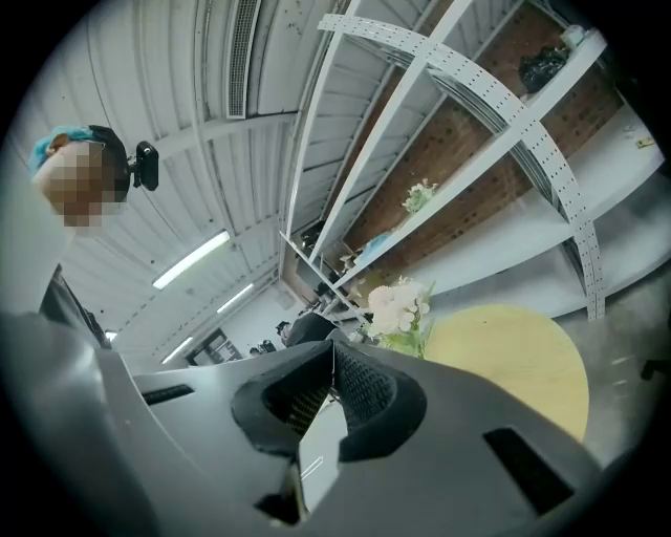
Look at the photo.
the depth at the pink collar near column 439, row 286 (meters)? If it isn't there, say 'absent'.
absent
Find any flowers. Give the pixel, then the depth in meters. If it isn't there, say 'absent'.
column 398, row 307, 0.25 m
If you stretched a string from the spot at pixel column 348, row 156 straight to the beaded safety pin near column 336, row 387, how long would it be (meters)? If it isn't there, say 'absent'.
absent
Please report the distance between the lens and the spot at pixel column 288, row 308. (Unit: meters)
5.09 m.
